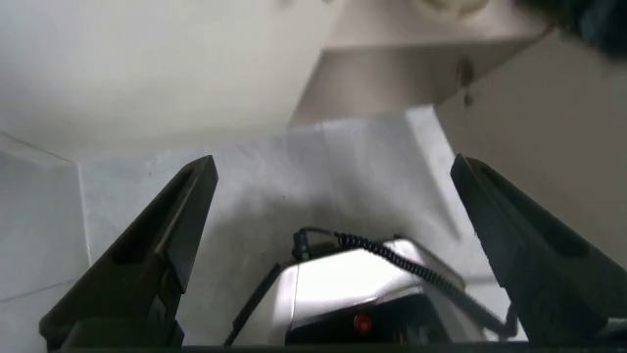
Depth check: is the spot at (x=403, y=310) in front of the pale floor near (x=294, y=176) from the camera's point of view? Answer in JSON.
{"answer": true}
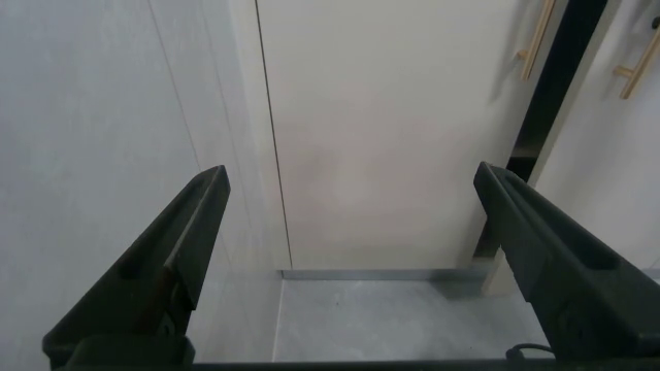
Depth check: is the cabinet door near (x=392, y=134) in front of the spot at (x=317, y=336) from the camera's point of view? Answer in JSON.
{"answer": true}
